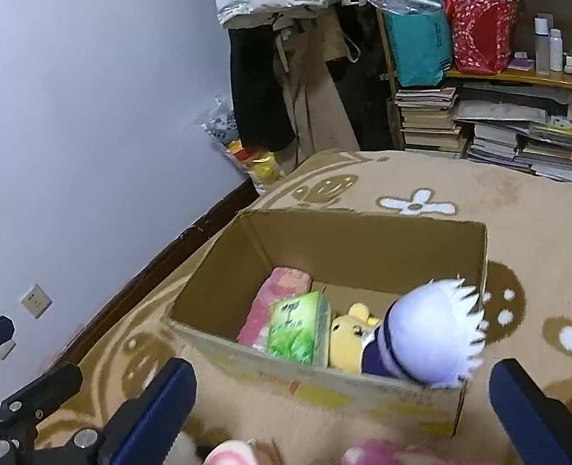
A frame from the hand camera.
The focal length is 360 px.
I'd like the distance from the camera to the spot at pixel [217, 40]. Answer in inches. 48.1 inches
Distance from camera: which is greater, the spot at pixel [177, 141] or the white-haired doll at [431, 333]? The spot at pixel [177, 141]
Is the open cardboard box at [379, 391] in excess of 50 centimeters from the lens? No
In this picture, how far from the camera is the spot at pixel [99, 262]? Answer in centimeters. 113.7 centimeters
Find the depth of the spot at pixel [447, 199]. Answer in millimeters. 465 millimeters
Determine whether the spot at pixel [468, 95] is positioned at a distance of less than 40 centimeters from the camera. No
